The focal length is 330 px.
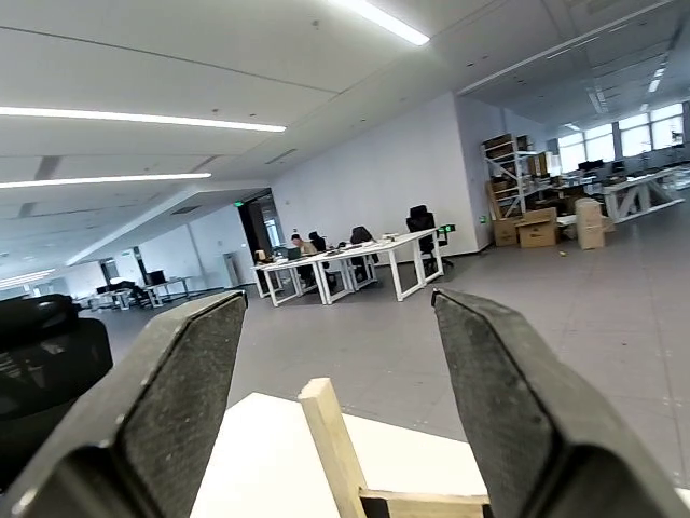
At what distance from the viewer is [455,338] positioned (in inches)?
3.36

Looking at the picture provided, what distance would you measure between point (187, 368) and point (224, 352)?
1.9cm

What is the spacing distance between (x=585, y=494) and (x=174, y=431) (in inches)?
2.74

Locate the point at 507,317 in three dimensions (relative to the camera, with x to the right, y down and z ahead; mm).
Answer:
(35, 8, 70)

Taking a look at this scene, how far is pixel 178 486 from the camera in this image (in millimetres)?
63

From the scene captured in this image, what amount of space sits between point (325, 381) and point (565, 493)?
0.23 m

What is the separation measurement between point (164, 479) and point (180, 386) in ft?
0.05

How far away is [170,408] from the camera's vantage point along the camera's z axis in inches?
2.43

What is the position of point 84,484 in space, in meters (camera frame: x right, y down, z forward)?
(-0.039, 0.031, 0.050)

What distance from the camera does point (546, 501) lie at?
0.176ft

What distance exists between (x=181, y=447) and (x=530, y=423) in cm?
6.4

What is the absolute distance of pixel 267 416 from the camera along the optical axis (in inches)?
28.09

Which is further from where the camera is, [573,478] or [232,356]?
[232,356]

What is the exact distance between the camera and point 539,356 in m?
0.06

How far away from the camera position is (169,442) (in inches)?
2.41

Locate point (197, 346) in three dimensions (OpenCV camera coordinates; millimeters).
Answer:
(-31, 15, 72)

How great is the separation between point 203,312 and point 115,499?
0.122 feet

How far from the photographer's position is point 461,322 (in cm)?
8.0

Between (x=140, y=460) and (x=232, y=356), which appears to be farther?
(x=232, y=356)

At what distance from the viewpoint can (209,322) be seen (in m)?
0.08
